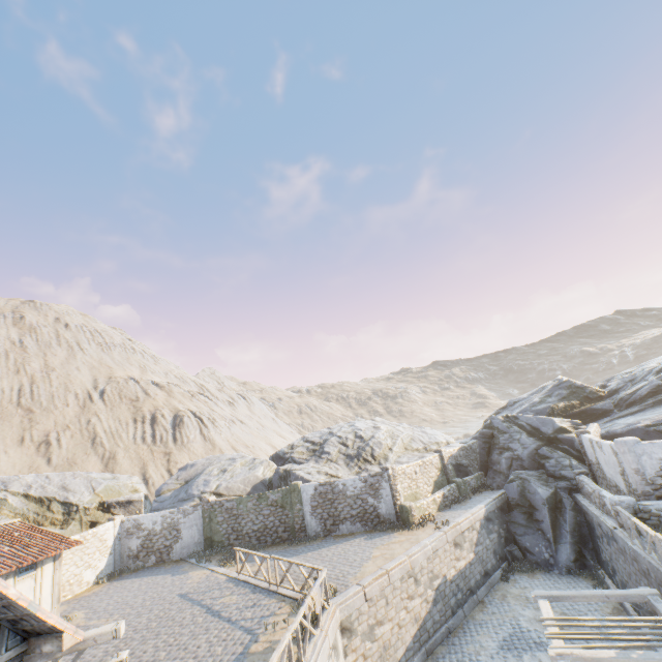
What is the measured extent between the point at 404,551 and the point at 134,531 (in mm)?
17630

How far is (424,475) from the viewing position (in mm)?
22047

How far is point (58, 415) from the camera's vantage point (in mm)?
47625

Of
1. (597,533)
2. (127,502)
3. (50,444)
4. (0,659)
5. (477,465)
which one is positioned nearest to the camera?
(0,659)

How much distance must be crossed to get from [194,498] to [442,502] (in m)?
16.8

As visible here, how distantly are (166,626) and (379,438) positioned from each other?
2049cm

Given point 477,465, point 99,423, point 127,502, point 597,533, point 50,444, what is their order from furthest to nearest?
point 99,423 > point 50,444 > point 477,465 > point 127,502 > point 597,533

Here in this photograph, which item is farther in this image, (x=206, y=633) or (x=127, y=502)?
(x=127, y=502)

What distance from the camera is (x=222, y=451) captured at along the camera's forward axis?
49094mm

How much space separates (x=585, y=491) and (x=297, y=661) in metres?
16.3

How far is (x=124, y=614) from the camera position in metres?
14.2

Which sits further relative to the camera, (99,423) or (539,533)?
(99,423)

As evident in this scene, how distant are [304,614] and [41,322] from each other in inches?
3360

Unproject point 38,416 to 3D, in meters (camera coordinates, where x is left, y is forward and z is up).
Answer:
(40.77, 46.19, -11.91)

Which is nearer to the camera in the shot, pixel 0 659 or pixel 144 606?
pixel 0 659

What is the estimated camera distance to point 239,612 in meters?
12.4

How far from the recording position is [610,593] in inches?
378

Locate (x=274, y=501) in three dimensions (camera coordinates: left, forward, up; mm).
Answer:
(3577, 21000, -10795)

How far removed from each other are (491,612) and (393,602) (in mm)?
5696

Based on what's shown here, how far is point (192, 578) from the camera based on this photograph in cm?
1703

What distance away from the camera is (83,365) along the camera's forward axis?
6306 cm

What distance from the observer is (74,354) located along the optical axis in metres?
64.9

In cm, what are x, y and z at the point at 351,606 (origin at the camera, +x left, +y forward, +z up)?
(-71, 1166, -971)
